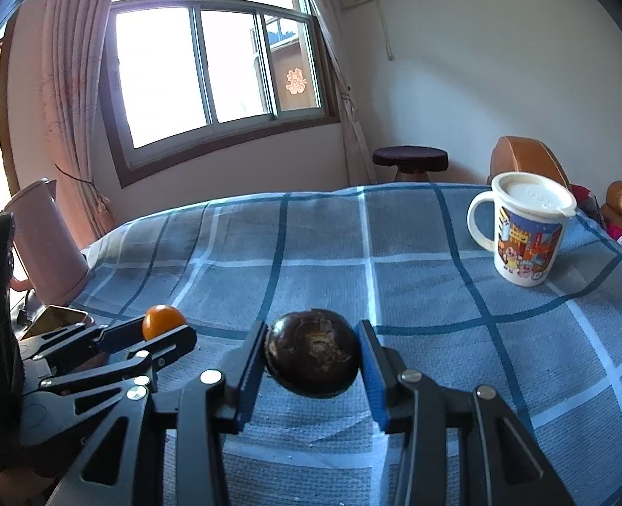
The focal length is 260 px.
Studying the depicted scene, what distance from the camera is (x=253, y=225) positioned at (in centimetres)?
34.0

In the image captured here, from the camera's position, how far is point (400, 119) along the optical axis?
6.877 ft

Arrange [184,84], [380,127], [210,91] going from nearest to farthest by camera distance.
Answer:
[184,84] < [210,91] < [380,127]

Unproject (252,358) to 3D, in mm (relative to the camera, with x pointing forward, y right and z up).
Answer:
(89, -22, -39)

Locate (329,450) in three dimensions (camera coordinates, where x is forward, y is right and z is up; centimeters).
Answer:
(11.9, 1.1, -11.5)

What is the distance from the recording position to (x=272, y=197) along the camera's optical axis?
360 mm

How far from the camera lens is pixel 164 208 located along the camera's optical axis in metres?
1.136

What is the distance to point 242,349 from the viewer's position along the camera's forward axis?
0.307 feet

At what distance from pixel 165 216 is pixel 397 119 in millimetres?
2351

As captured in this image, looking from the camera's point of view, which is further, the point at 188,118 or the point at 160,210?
the point at 188,118

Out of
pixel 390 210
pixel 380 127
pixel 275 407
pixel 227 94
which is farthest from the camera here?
pixel 380 127

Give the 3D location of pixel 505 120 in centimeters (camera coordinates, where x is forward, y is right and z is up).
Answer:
(148.8, 162.5, 112.3)

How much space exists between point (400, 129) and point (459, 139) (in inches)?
22.62

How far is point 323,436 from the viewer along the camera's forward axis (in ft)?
0.421

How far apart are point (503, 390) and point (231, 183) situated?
1.530 metres

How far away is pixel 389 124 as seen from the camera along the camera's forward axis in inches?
86.01

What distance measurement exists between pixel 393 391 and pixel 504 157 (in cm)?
144.8

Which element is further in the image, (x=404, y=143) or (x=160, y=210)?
(x=404, y=143)

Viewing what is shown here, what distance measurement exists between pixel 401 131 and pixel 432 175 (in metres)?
0.509

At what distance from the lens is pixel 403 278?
0.251 metres

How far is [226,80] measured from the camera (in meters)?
1.325

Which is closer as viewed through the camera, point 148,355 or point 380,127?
point 148,355

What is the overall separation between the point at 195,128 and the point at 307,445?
4.961ft
